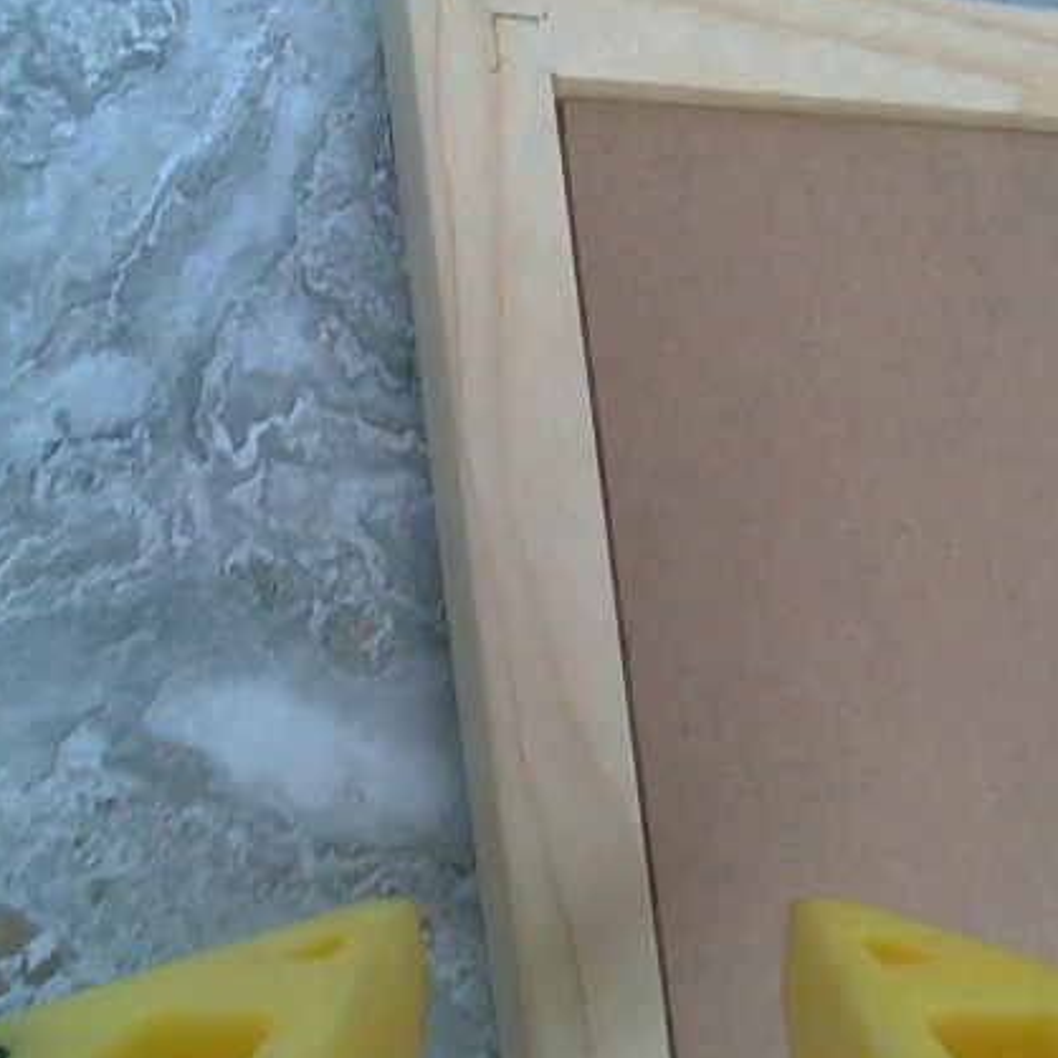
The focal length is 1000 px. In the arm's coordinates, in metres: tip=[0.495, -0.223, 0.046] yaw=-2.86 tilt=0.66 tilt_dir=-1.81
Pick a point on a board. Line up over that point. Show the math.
Board: pixel (983, 555)
Spot straight below the gripper: (558, 924)
Gap right in the image ≈ 0.061 m
Gap up in the image ≈ 0.043 m
Image right, in the arm's axes = (cos(yaw), sin(yaw)) = (cos(-2.86), sin(-2.86)) = (-0.961, -0.278)
Image up, in the arm's axes = (-sin(yaw), cos(yaw)) = (0.278, -0.961)
Move = gap right * image right + gap up * image up = 0.061 * (-0.961, -0.278) + 0.043 * (0.278, -0.961) = (-0.047, -0.058) m
New position = tip + move = (0.495, -0.223) + (-0.047, -0.058) = (0.448, -0.281) m
Distance to move = sqrt((-0.047)^2 + (-0.058)^2) = 0.075 m
Lined up already (within 0.02 m)? 0.075 >= 0.02, so no
